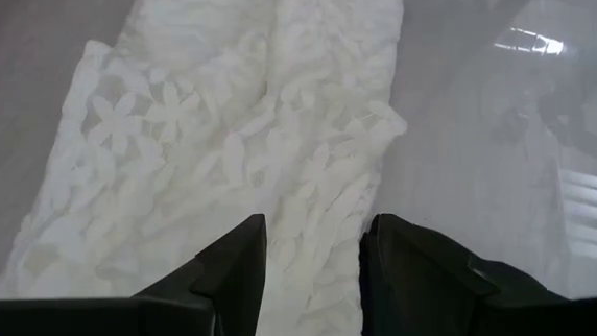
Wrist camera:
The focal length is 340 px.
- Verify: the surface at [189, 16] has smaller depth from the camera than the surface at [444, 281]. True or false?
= False.
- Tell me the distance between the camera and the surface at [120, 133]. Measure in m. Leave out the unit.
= 0.211
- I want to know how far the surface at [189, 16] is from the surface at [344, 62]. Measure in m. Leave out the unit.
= 0.134
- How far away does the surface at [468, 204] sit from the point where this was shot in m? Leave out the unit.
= 0.264
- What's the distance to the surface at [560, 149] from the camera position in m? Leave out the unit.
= 0.295
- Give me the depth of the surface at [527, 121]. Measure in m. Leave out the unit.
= 0.303
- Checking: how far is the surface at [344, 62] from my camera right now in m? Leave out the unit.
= 0.289
